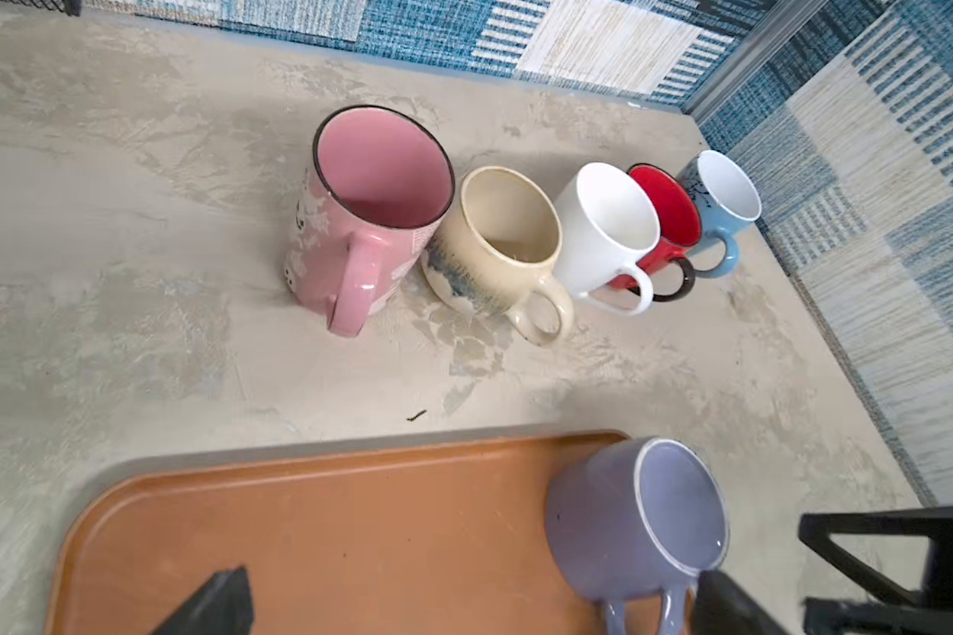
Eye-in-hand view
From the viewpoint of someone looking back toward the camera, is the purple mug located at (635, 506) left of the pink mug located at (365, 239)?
yes

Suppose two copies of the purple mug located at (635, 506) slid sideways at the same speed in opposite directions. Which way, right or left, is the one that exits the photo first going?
right

